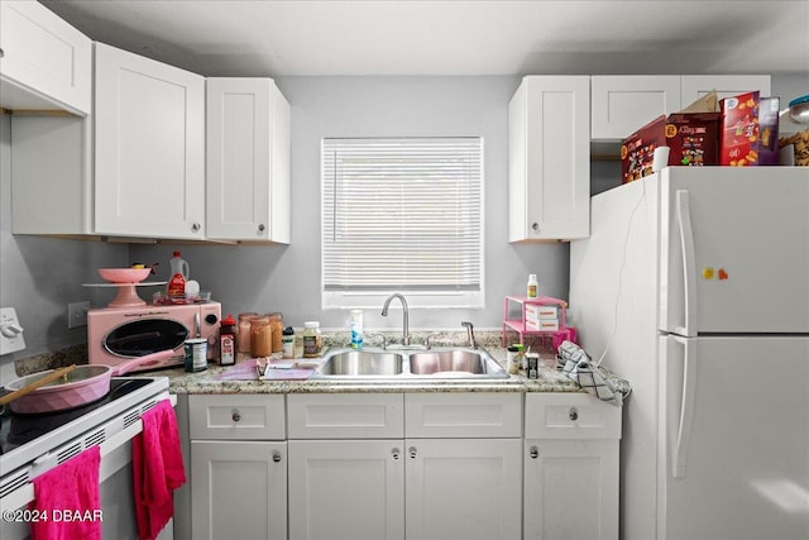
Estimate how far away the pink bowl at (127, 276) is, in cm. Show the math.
Endpoints: (98, 273), (150, 273)
Real size ≈ 23.5 cm
Size in pixels = 150 − 98 = 52 px
Focal length ≈ 380 px
Distance = focal length × real size / size in pixels = 380 × 23.5 / 52 = 171.7 cm
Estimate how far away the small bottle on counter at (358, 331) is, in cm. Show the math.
Endpoints: (357, 309), (357, 348)
Real size ≈ 21.5 cm
Size in pixels = 348 − 309 = 39 px
Distance = focal length × real size / size in pixels = 380 × 21.5 / 39 = 209.5 cm
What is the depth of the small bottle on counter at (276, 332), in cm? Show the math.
Endpoints: (273, 312), (279, 352)
Real size ≈ 21.7 cm
Size in pixels = √((279 − 273)² + (352 − 312)²) = 40 px
Distance = focal length × real size / size in pixels = 380 × 21.7 / 40 = 206.2 cm
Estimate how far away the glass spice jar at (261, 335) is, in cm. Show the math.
Endpoints: (261, 316), (261, 357)
Real size ≈ 21.3 cm
Size in pixels = 357 − 316 = 41 px
Distance = focal length × real size / size in pixels = 380 × 21.3 / 41 = 197.4 cm
